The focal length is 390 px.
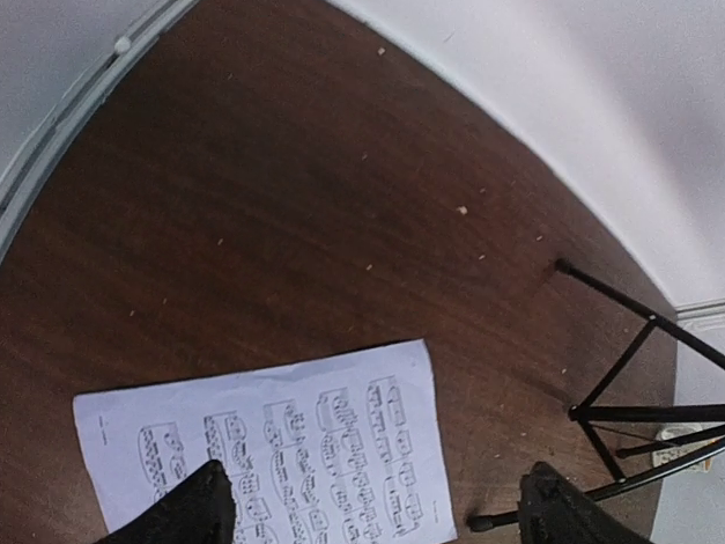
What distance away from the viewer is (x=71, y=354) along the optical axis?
0.705 ft

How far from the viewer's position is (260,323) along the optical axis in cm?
28.8

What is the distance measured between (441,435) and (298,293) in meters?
0.189

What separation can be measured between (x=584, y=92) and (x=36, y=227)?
23.84 inches

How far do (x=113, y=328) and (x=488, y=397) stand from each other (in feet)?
1.156

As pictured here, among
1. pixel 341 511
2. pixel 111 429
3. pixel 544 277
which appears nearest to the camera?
pixel 111 429

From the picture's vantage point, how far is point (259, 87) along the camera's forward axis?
32.8 cm

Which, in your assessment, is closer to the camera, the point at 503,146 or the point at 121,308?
the point at 121,308

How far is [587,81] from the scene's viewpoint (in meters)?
0.406

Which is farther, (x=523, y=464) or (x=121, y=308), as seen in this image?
(x=523, y=464)

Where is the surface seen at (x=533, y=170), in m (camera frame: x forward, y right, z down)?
(0.508, 0.243, -0.146)

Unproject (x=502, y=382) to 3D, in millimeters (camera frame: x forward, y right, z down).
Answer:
(393, 152, 119)

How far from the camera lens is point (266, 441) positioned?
26.8 cm

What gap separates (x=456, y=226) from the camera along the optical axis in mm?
406

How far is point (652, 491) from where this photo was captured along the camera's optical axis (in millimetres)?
560

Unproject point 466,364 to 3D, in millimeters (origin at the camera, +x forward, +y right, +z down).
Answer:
(374, 104, 92)

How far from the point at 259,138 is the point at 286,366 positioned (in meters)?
0.193

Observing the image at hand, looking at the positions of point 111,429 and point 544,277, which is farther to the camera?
point 544,277

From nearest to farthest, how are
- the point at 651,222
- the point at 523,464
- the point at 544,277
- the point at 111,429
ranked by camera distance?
1. the point at 111,429
2. the point at 523,464
3. the point at 544,277
4. the point at 651,222

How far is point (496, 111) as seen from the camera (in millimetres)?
497

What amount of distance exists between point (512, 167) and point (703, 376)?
0.754 m

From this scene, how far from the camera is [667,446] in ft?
1.219

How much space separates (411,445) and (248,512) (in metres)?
0.154
